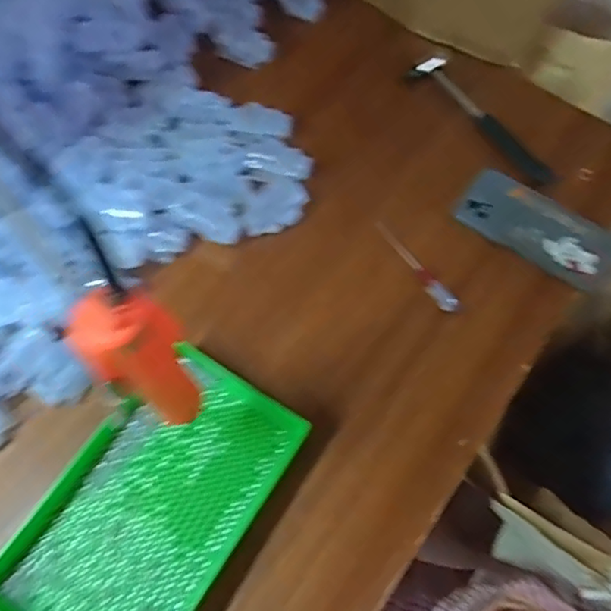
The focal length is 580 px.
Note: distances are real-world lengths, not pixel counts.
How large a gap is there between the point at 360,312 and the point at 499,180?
211mm

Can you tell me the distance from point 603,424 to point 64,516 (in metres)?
0.97

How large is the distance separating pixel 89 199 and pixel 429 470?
39.5cm

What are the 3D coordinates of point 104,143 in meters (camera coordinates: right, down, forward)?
(-0.208, -0.168, 0.602)

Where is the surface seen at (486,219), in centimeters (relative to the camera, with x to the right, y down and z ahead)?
(18.6, -8.9, 59.9)

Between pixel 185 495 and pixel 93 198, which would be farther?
pixel 93 198

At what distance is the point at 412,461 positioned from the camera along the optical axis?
52.2cm

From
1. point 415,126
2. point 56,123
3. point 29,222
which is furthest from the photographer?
point 415,126

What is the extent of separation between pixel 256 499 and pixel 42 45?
510 millimetres

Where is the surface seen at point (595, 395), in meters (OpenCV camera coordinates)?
(0.546, 0.169, 1.106)

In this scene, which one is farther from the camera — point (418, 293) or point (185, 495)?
point (418, 293)

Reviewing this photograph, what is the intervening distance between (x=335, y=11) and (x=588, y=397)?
0.83 meters

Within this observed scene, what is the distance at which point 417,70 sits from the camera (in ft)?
2.18

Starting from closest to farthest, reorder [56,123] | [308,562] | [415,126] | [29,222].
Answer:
[308,562], [29,222], [56,123], [415,126]

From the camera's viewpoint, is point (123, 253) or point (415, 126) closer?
point (123, 253)

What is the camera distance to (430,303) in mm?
558

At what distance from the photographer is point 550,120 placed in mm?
664

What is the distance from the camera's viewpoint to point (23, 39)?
0.60 m

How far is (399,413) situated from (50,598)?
31.9cm

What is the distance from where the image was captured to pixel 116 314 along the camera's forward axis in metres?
0.27

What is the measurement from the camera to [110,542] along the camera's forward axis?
46.8 centimetres

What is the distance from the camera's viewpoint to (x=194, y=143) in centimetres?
61.3

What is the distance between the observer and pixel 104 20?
0.64m
